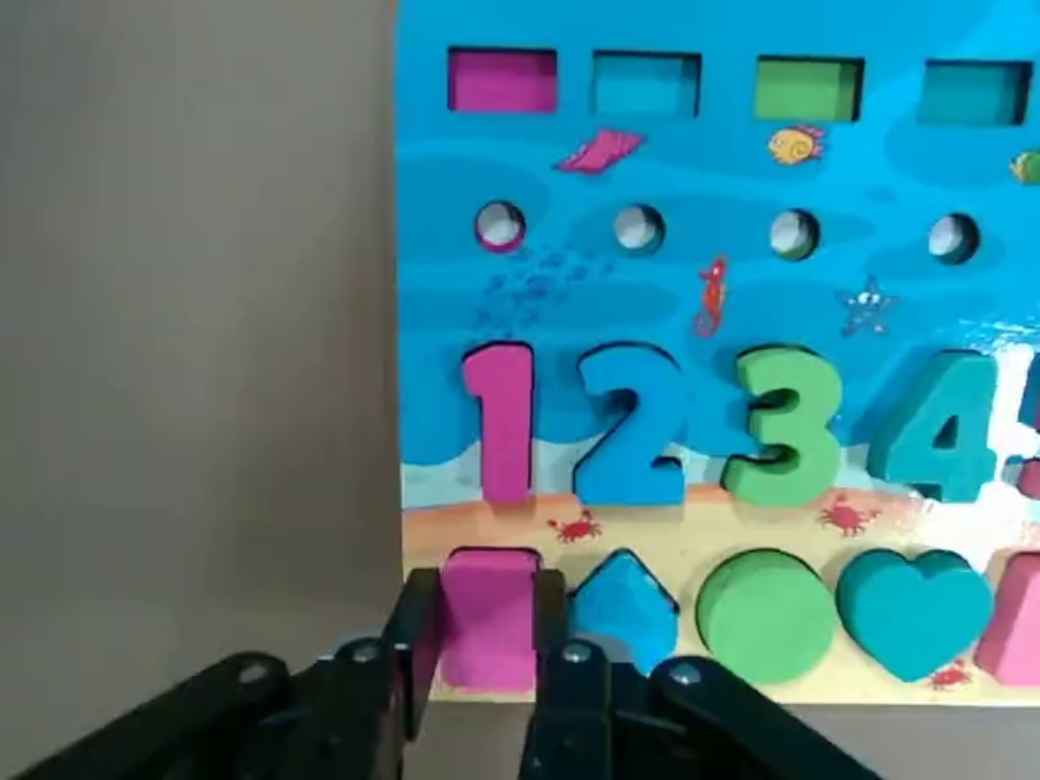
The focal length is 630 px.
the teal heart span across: 3.7 cm
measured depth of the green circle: 15.8 cm
